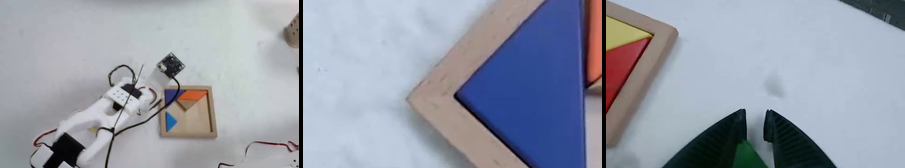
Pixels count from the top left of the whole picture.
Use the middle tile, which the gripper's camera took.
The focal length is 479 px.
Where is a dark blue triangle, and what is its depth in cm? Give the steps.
Pixel: (536, 89)
Opposite edges: (457, 91), (584, 90)
Size in the image = √((584 − 457)² + (91 − 90)²) = 127 px
Actual size ≈ 3.3 cm
Depth = focal length × actual size ÷ size in the image = 479 × 3.3 ÷ 127 = 12.4 cm
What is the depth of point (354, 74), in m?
0.144
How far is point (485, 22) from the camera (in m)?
0.133
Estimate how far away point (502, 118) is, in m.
0.130
